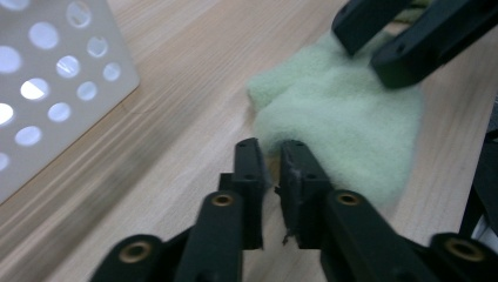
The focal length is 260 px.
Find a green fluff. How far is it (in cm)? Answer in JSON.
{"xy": [324, 103], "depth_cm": 10.2}
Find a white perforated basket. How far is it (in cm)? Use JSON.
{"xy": [68, 73], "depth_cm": 10.6}
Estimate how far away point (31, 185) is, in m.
0.118
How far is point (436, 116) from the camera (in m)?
0.142
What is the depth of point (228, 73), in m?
0.156
